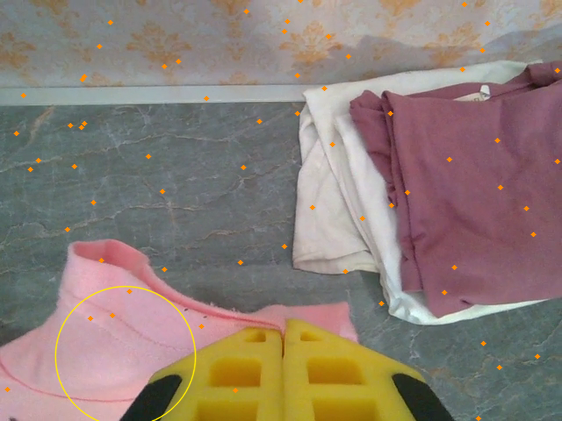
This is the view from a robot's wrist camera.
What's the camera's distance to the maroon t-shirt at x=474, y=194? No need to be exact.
28 centimetres

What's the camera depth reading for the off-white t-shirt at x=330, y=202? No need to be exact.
30 centimetres

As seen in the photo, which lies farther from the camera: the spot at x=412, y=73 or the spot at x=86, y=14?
The spot at x=412, y=73

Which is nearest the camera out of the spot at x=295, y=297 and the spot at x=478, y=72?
The spot at x=295, y=297

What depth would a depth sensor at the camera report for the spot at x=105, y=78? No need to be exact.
34 centimetres

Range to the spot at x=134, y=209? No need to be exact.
30 centimetres

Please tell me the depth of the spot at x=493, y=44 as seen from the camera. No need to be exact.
33 centimetres

